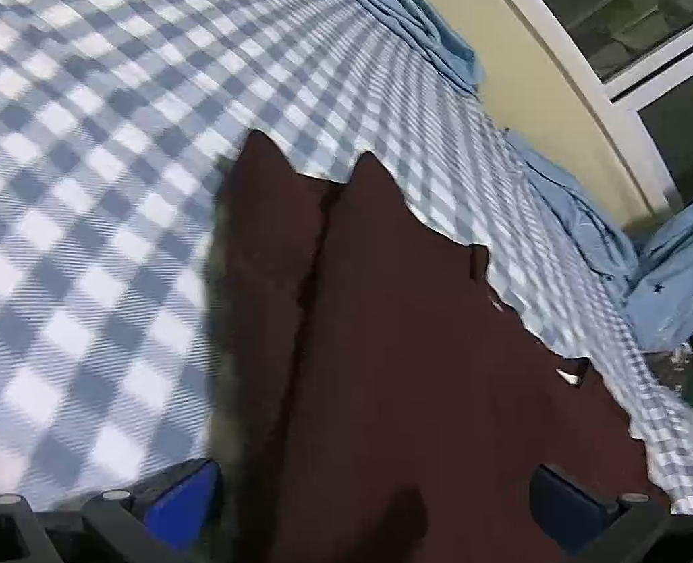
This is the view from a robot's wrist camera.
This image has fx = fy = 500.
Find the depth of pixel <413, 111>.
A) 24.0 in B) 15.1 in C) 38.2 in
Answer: A
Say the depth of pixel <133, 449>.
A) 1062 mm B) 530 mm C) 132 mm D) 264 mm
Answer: C
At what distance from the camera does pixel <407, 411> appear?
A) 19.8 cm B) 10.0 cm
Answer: A
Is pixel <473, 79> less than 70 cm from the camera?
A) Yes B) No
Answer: B
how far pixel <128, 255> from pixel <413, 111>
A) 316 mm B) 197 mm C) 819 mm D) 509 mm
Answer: D
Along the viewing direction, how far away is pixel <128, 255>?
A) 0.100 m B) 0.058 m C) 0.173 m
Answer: C
